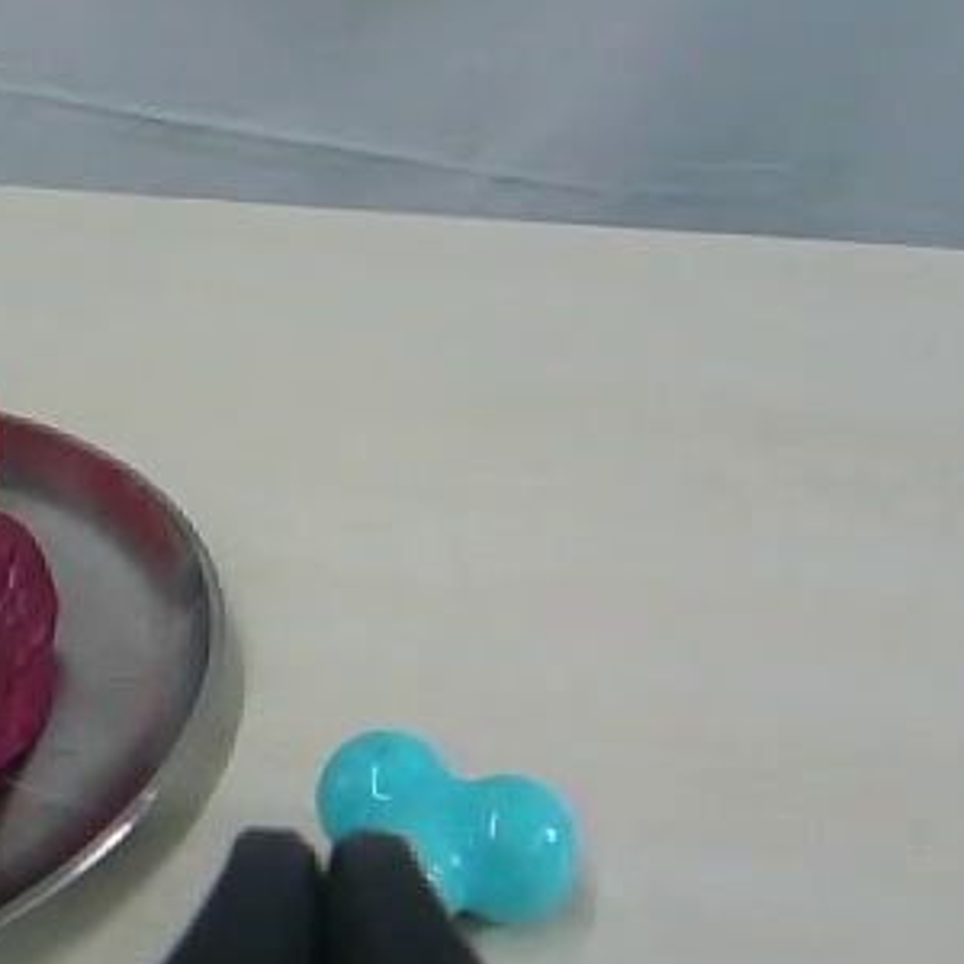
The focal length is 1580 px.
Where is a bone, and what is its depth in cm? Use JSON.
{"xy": [451, 824], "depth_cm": 34.6}
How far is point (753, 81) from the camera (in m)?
0.91
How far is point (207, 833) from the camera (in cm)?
37.1
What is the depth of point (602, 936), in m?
0.35
